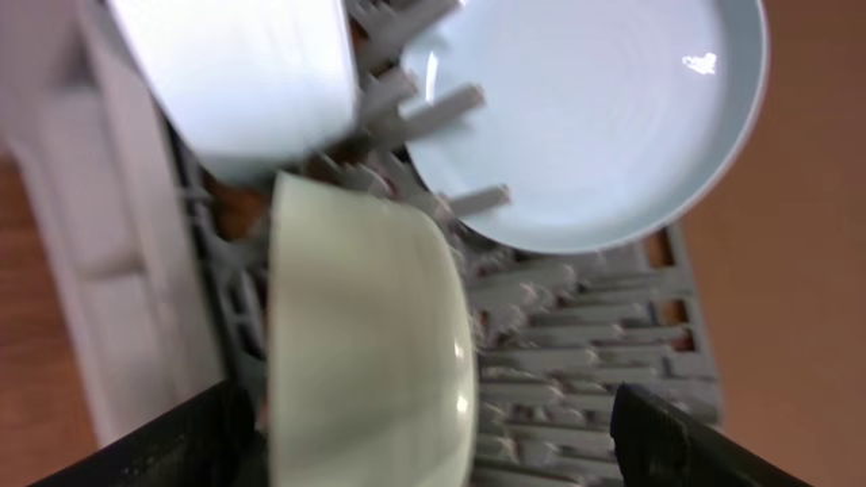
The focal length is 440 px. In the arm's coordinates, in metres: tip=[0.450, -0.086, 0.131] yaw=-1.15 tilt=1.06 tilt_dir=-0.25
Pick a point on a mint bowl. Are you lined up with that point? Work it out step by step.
Mint bowl: at (364, 338)
Going straight down, the gripper lands at: (394, 402)
Offset right in the picture ≈ -0.008 m
Offset up in the picture ≈ 0.014 m
Picture right, in the arm's axes = (cos(yaw), sin(yaw)) = (cos(-1.15), sin(-1.15)) = (0.408, -0.913)
Picture up, in the arm's axes = (-sin(yaw), cos(yaw)) = (0.913, 0.408)
Move = offset right · picture right + offset up · picture up = -0.008 · (0.408, -0.913) + 0.014 · (0.913, 0.408) = (0.010, 0.013) m
New position = tip + move = (0.450, -0.086) + (0.010, 0.013) = (0.460, -0.073) m
Length of the move = √(0.010² + 0.013²) = 0.016 m
Lined up (within 0.02 m)? 0.016 < 0.02, so yes
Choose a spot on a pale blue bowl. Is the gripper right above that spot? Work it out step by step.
Pale blue bowl: at (596, 115)
Going straight down, the gripper lands at: (394, 402)
Offset right in the picture ≈ 0.145 m
Offset up in the picture ≈ 0.151 m
Picture right, in the arm's axes = (cos(yaw), sin(yaw)) = (cos(-1.15), sin(-1.15)) = (0.408, -0.913)
Picture up, in the arm's axes = (-sin(yaw), cos(yaw)) = (0.913, 0.408)
Move = offset right · picture right + offset up · picture up = 0.145 · (0.408, -0.913) + 0.151 · (0.913, 0.408) = (0.197, -0.071) m
New position = tip + move = (0.450, -0.086) + (0.197, -0.071) = (0.647, -0.157) m
Length of the move = √(0.197² + (-0.071)²) = 0.209 m
Lined up (within 0.02 m)? 0.209 ≥ 0.02, so no
